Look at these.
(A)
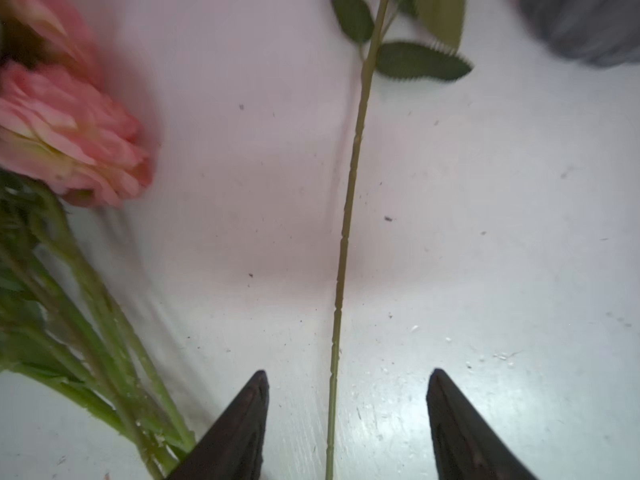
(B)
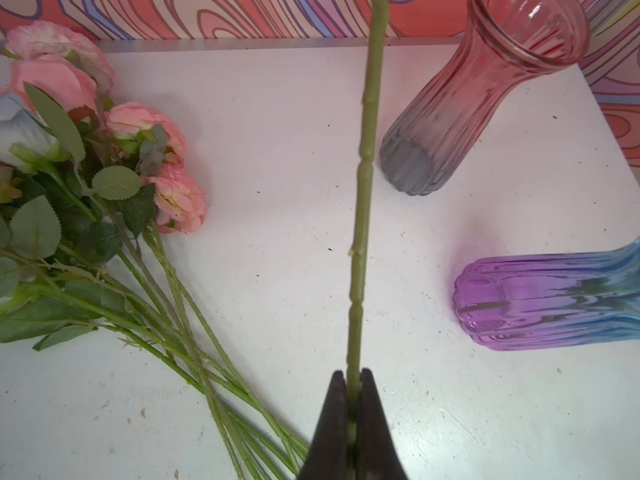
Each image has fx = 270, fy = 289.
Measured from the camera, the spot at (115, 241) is 27cm away.
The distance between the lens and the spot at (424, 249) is 35cm.
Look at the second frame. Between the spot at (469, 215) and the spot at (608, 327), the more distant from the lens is the spot at (469, 215).
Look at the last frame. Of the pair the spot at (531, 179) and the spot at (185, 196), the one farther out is the spot at (531, 179).
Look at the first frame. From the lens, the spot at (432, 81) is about 15cm away.
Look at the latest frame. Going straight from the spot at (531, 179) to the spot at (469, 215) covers 14cm.
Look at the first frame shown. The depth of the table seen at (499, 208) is 15cm.
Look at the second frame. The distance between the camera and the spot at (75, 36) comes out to 32cm.
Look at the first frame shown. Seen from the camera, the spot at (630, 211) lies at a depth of 13cm.
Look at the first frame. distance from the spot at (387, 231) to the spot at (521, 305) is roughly 9cm
